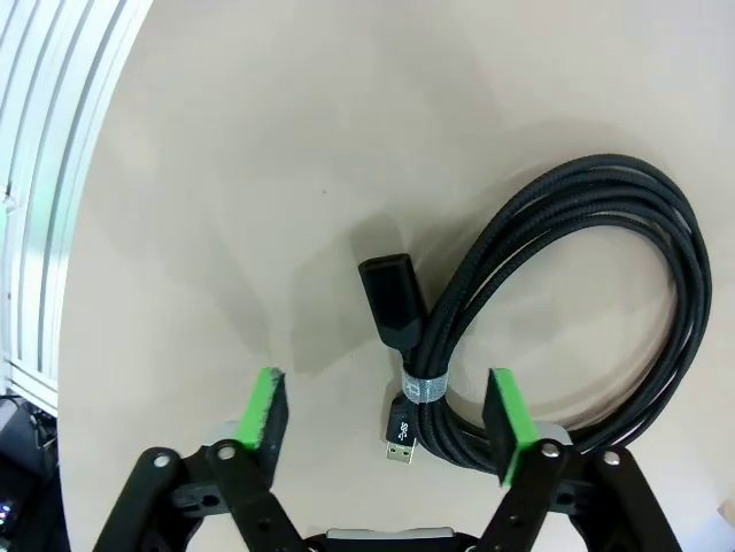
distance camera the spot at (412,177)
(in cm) 13.2
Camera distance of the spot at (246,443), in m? 0.104
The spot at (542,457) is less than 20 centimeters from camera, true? yes
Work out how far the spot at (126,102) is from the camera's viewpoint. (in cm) 11.4
